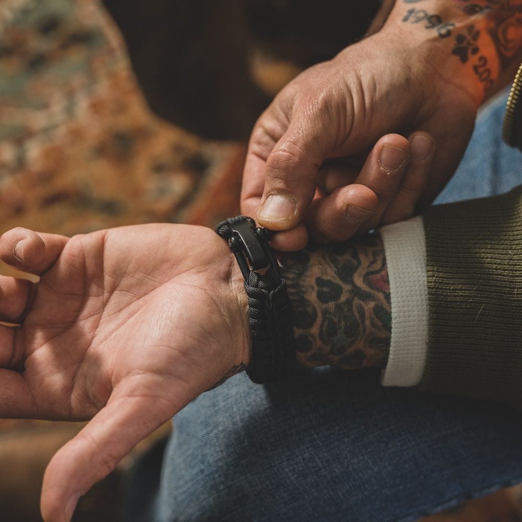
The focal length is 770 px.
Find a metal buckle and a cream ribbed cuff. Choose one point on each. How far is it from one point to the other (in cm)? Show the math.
Metal buckle: pixel (251, 247), depth ≈ 37.9 cm
Cream ribbed cuff: pixel (407, 302), depth ≈ 37.5 cm
Difference across the image ≈ 8.0 cm
Depth difference = 37.9 − 37.5 = 0.4 cm
Distance = √(difference across the image² + depth difference²) = √(8.0² + 0.4²) = 8.0 cm
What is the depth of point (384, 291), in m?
0.384
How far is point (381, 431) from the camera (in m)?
0.386
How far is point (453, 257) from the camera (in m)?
0.378
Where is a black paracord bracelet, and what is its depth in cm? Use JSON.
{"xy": [262, 300], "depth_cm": 36.7}
